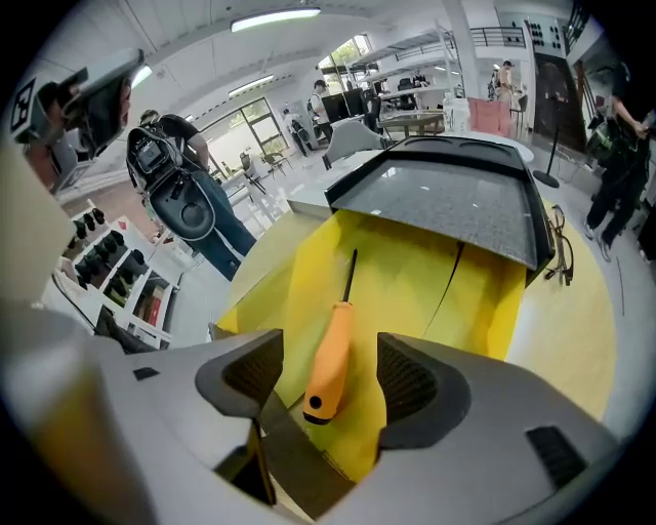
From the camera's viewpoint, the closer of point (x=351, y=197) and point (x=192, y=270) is point (x=351, y=197).
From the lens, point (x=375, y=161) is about 20 cm away.
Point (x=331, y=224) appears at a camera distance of 18 cm.
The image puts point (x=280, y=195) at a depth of 295 cm.
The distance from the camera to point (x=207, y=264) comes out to 220 cm.
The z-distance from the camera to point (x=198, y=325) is 138 cm.
